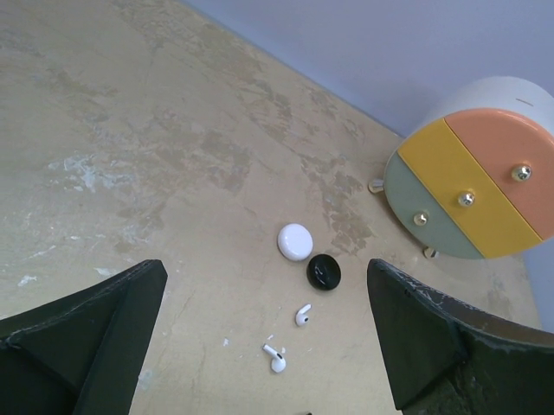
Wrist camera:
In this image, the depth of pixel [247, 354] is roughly 362 millimetres.
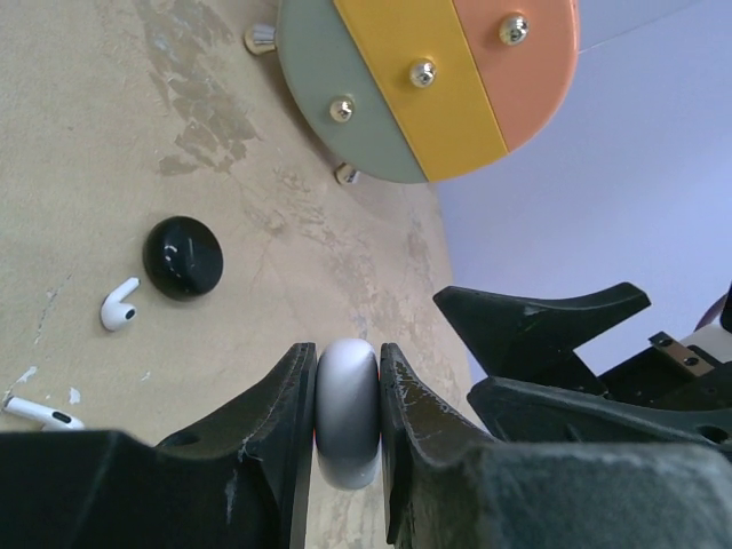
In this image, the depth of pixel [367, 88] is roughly 380 millimetres.
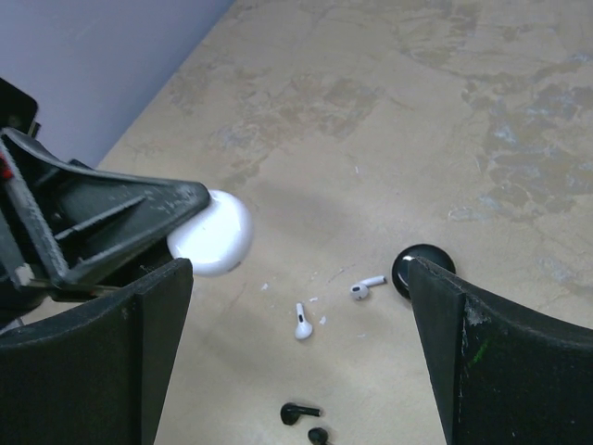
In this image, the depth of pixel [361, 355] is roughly 293 millimetres.
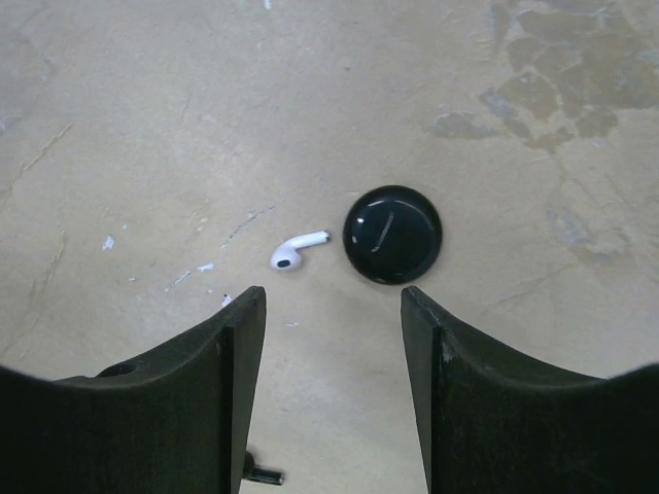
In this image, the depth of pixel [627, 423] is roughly 39 millimetres.
